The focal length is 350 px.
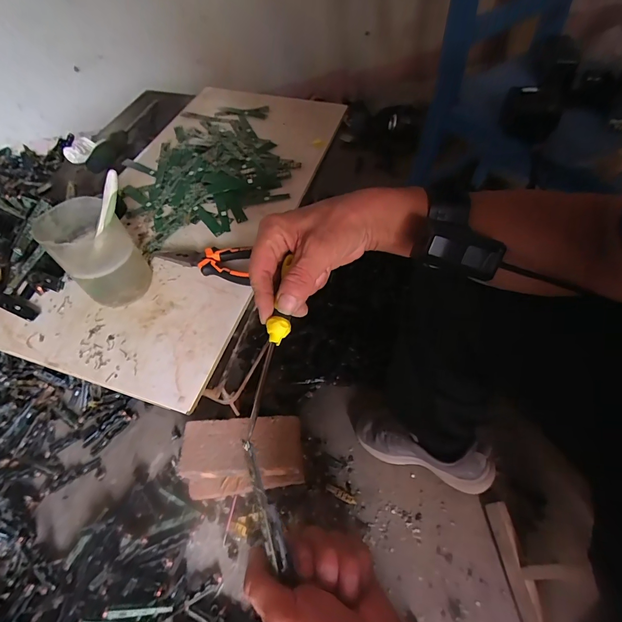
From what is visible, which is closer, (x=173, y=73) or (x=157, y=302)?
(x=157, y=302)

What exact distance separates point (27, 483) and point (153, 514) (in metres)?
0.270

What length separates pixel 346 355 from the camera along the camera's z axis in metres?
0.823

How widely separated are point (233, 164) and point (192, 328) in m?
0.273

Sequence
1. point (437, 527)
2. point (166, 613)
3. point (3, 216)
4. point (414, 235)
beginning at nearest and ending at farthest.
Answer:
point (414, 235) < point (3, 216) < point (166, 613) < point (437, 527)

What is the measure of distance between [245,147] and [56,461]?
28.37 inches

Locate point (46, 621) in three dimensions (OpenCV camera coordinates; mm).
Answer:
(-423, 497, 568)

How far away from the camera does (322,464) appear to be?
0.718 metres

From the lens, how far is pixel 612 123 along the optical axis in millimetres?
550

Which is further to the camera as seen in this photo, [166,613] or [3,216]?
[166,613]

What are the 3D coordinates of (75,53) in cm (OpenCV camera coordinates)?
(-65.1, -71.1, 98.2)

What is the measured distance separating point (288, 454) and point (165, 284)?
39.5cm

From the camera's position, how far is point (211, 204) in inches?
19.95

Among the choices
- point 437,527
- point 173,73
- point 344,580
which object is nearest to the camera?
point 344,580

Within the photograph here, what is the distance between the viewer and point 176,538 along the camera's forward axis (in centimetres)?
64.3

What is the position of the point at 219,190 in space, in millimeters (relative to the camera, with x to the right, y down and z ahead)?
(-130, -171, 504)

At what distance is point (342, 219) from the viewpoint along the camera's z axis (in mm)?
286

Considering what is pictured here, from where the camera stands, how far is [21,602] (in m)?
0.586

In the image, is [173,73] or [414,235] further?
[173,73]

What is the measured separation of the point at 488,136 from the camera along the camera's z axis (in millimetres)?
643

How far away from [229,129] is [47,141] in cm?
90.6

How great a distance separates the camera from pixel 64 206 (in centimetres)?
36.8

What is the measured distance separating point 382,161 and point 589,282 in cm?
91.2
